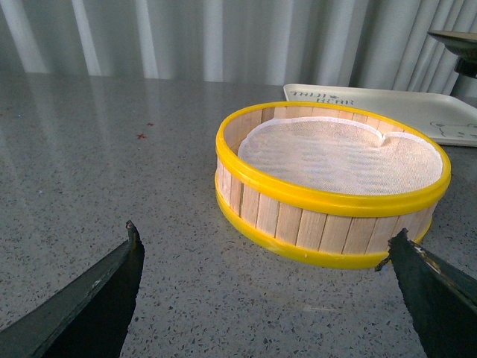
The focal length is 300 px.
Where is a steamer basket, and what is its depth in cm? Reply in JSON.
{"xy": [308, 225], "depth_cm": 21.8}
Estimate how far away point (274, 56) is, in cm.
69.3
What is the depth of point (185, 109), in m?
0.55
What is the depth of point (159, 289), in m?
0.21
